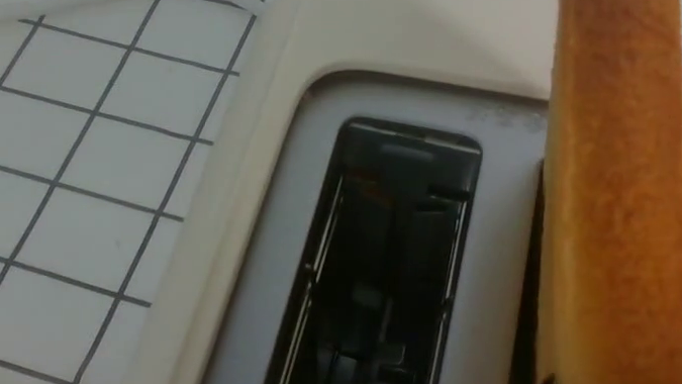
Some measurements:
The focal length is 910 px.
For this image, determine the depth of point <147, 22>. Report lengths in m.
roughly 0.488 meters
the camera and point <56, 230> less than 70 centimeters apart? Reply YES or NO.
YES
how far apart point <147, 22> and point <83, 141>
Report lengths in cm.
roughly 8.3 centimeters
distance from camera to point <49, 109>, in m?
roughly 0.457 meters
